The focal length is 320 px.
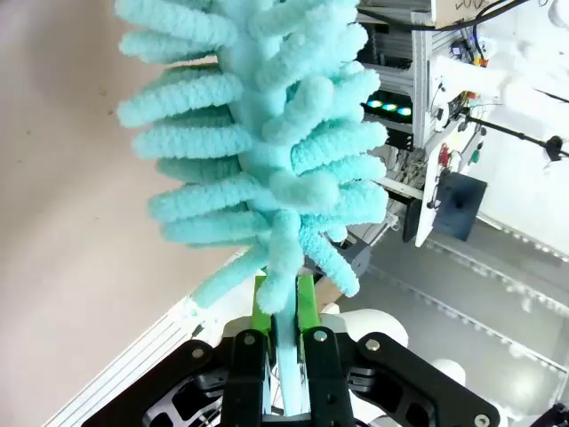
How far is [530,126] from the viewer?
1.966m

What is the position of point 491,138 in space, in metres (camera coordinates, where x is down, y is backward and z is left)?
(-0.753, -2.552, -1.932)

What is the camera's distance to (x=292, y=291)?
128 mm

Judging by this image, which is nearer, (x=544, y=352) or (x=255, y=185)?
(x=255, y=185)

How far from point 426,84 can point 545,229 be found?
277.4cm

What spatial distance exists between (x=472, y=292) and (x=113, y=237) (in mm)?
3143

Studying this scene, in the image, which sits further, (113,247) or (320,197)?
(113,247)

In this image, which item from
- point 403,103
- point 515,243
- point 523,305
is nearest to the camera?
point 403,103

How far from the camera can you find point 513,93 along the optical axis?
0.898m

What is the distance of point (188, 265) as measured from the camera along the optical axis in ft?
1.320

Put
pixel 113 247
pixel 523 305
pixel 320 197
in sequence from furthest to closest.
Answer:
pixel 523 305 → pixel 113 247 → pixel 320 197

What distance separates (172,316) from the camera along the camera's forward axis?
16.50 inches

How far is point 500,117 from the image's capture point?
2.118m

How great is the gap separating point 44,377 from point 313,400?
397mm

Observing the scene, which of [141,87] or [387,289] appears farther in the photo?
[387,289]

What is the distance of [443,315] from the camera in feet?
8.493

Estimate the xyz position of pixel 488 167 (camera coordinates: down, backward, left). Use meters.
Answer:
(-0.513, -2.802, -2.051)

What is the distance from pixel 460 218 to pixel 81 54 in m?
1.815

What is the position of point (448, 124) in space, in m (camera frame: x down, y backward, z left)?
(-0.465, -1.424, -0.809)

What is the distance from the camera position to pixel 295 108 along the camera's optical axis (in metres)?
0.088

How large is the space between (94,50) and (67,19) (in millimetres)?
41

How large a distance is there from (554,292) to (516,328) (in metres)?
0.674

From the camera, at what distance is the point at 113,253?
1.031 ft
